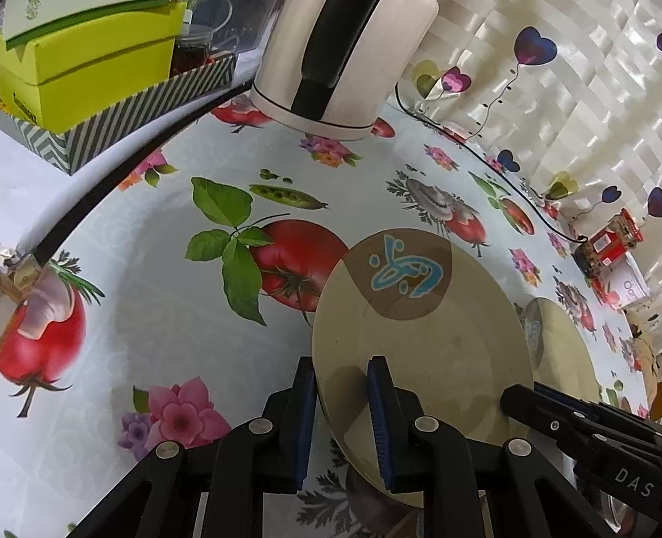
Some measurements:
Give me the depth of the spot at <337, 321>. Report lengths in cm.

About 12.9 centimetres

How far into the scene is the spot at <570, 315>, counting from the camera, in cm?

About 29.0 centimetres

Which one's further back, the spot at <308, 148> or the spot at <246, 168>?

The spot at <308, 148>

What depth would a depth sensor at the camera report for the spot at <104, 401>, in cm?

About 10.0 centimetres

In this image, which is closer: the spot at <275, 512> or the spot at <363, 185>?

The spot at <275, 512>

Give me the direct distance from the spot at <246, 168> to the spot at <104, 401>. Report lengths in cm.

About 17.8 centimetres

